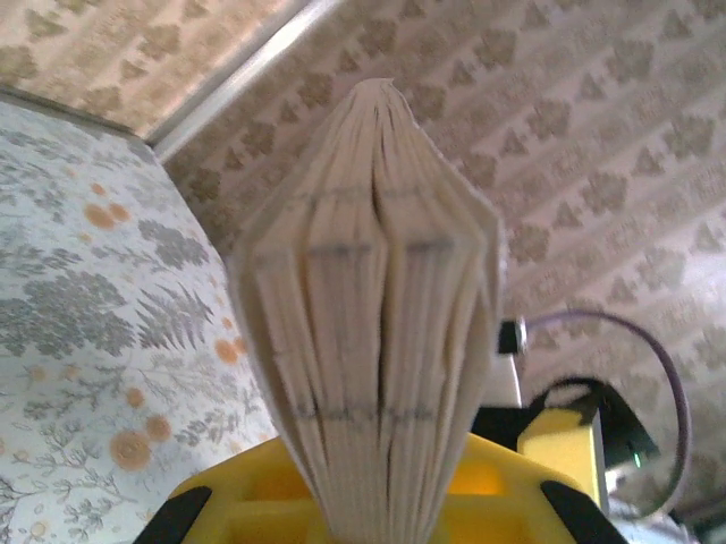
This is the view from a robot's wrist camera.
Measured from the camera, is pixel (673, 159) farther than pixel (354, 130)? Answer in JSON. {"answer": true}
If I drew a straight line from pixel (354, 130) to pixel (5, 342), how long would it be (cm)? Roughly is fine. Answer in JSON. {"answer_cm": 43}
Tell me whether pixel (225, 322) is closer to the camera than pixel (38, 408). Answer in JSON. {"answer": false}
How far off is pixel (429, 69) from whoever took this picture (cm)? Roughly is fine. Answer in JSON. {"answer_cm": 72}
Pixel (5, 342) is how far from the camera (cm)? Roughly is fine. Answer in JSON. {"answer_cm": 37}
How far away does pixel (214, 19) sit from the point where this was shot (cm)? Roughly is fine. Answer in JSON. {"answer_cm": 68}
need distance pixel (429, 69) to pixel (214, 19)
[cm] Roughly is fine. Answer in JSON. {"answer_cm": 34}
